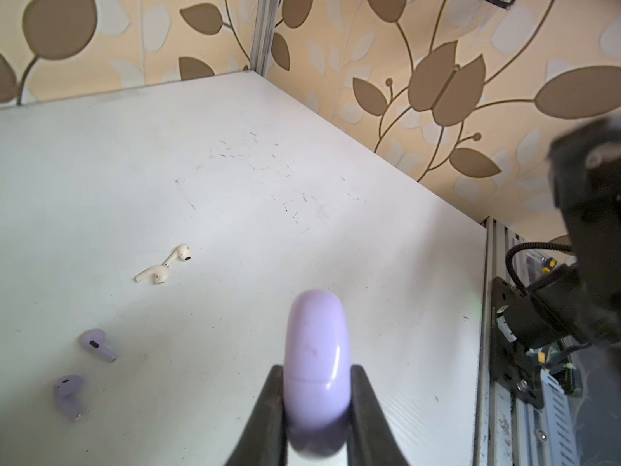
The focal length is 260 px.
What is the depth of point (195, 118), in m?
0.480
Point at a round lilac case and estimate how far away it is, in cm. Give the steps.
Position in the image: (317, 389)
Opposite edges: (283, 372), (349, 372)
Apparent size = 349 - 283 = 66 px
Physical size: about 1.9 cm
Distance from the camera = focal length * physical size / apparent size = 260 * 1.9 / 66 = 7.5 cm
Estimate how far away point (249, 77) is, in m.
0.668
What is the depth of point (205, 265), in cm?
30.7
